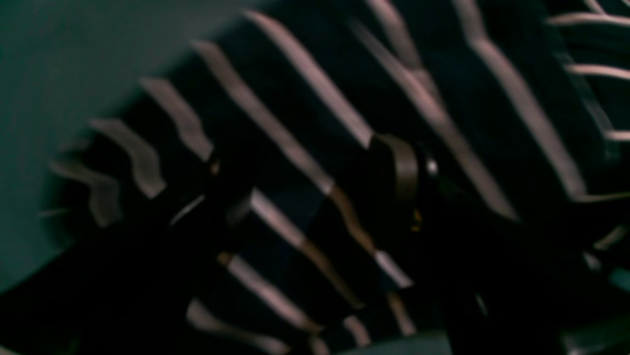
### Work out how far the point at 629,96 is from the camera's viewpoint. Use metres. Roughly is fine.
about 0.12 m

